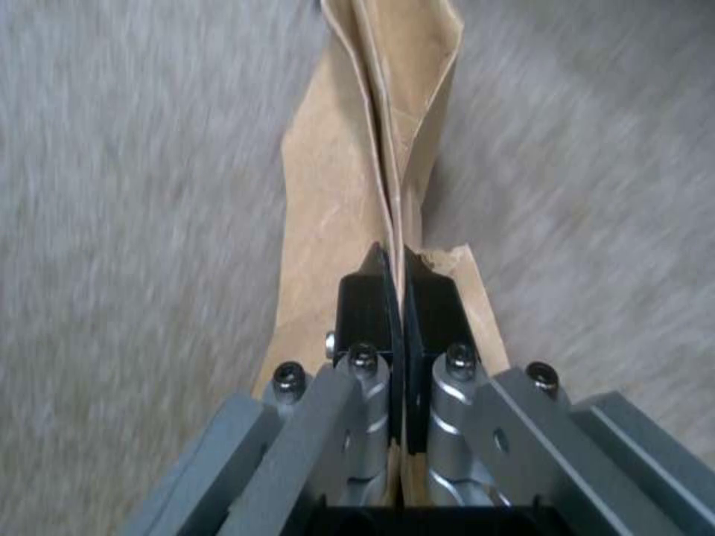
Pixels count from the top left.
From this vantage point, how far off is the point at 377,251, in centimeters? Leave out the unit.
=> 13.6
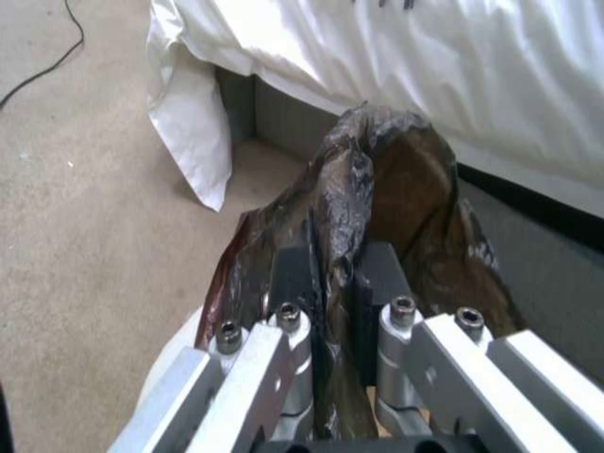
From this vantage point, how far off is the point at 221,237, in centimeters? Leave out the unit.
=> 75.1
